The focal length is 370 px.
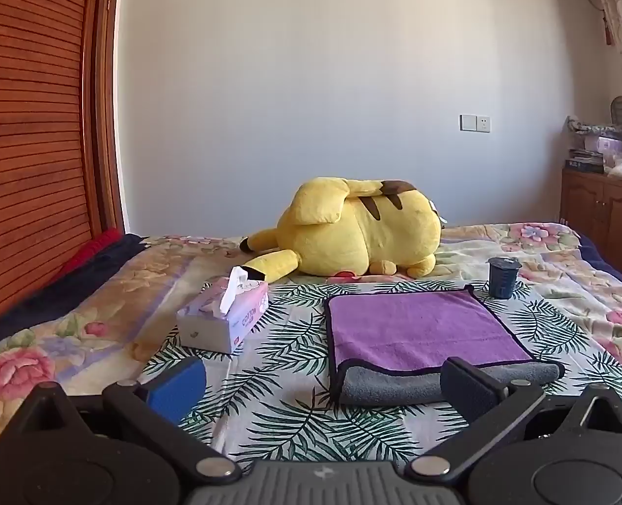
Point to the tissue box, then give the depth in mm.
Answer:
(224,317), 471 mm

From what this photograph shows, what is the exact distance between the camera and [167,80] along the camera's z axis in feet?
5.464

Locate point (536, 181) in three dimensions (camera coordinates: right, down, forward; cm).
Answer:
(124.1, -41.6, 171.8)

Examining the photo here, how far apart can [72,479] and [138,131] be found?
6.711ft

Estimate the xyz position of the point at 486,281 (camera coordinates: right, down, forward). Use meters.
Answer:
(0.370, 0.057, 0.708)

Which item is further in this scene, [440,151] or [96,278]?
[440,151]

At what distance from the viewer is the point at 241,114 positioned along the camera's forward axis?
1.716 metres

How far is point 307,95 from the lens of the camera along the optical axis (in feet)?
5.510

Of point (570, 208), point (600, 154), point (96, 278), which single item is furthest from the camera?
point (570, 208)

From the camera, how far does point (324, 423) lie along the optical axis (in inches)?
13.63

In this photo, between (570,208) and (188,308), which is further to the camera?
(570,208)

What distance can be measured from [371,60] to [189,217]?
1.241m

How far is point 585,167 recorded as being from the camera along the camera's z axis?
148.2 cm

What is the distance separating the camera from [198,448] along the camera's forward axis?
6.5 cm

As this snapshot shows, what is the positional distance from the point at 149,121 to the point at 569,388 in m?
2.025

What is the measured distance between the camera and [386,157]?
1750 millimetres

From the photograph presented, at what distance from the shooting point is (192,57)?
64.15 inches

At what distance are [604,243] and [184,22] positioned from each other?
94.87 inches
